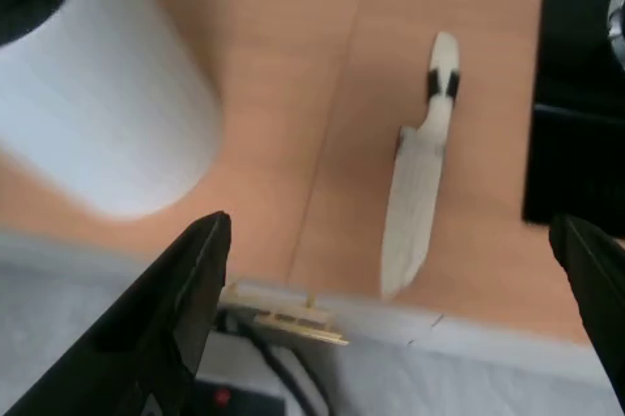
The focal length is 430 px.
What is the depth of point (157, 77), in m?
0.317
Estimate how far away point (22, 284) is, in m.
1.186
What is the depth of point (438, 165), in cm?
40.3
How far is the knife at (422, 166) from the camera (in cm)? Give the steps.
True span ≈ 4.4 cm
Opposite edges: (395, 162), (442, 170)
Apparent span = sqrt((442 - 395)^2 + (170 - 162)^2) = 48 px
Distance from the camera = focal length * true span / apparent span = 430 * 4.4 / 48 = 39.4 cm
